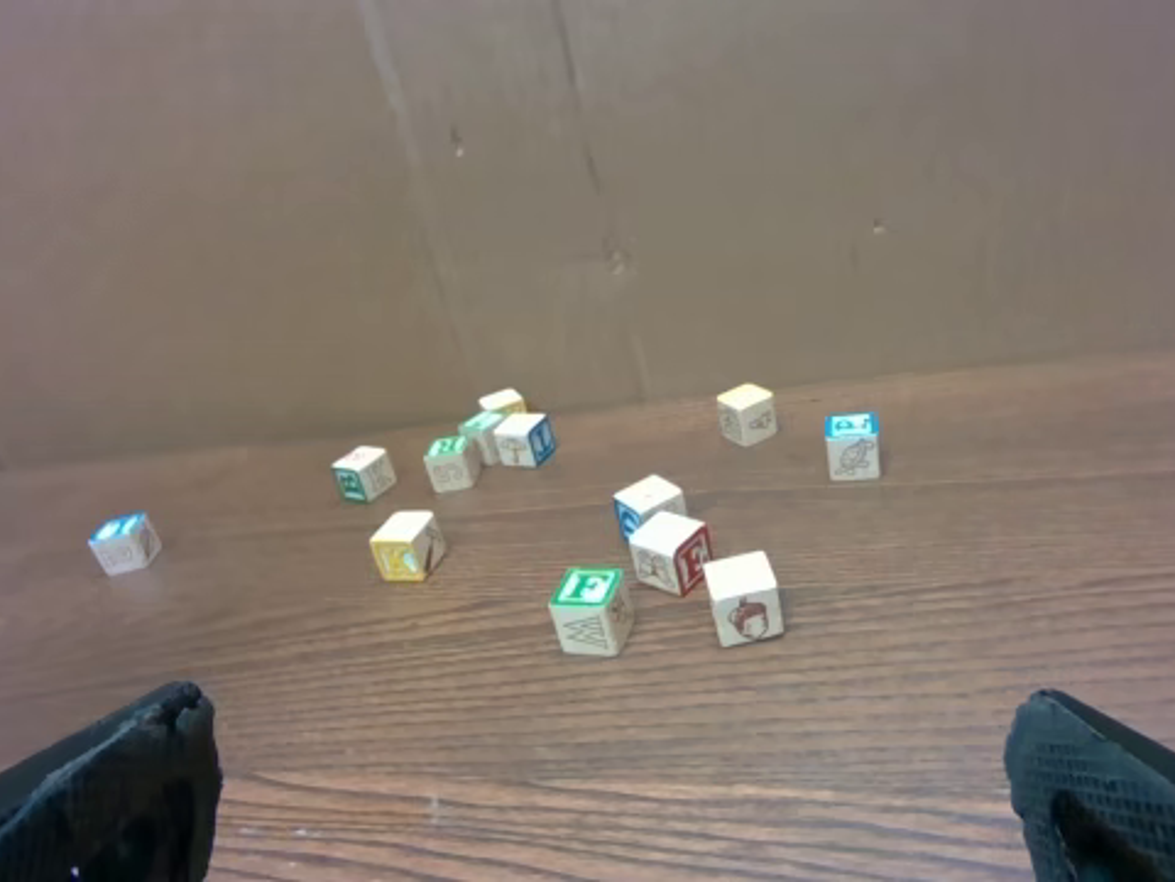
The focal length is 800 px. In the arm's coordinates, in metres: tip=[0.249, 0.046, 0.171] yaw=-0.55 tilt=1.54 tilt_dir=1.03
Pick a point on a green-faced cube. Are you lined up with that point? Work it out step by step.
Green-faced cube: pixel (593, 608)
Going straight down, the gripper lands: below the image
Offset right in the image ≈ -0.053 m
Offset up in the image ≈ 0.232 m
Image right, in the arm's axes = (cos(yaw), sin(yaw)) = (cos(-0.55), sin(-0.55)) = (0.853, -0.523)
Image up, in the arm's axes = (-sin(yaw), cos(yaw)) = (0.523, 0.853)
Move = offset right * image right + offset up * image up = -0.053 * (0.853, -0.523) + 0.232 * (0.523, 0.853) = (0.076, 0.226) m
Target = tip + move = (0.249, 0.046) + (0.076, 0.226) = (0.325, 0.272) m
Length of the move = sqrt(0.076^2 + 0.226^2) = 0.238 m
Lined up (within 0.02 m)? 0.238 >= 0.02, so no
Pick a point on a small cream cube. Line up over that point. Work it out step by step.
Small cream cube: pixel (745, 591)
Going straight down, the gripper lands: below the image
Offset right in the image ≈ 0.020 m
Offset up in the image ≈ 0.224 m
Image right, in the arm's axes = (cos(yaw), sin(yaw)) = (cos(-0.55), sin(-0.55)) = (0.853, -0.523)
Image up, in the arm's axes = (-sin(yaw), cos(yaw)) = (0.523, 0.853)
Move = offset right * image right + offset up * image up = 0.020 * (0.853, -0.523) + 0.224 * (0.523, 0.853) = (0.134, 0.181) m
Target = tip + move = (0.249, 0.046) + (0.134, 0.181) = (0.383, 0.227) m
Length of the move = sqrt(0.134^2 + 0.181^2) = 0.225 m
Lined up before moving (within 0.02 m)? 0.225 >= 0.02, so no
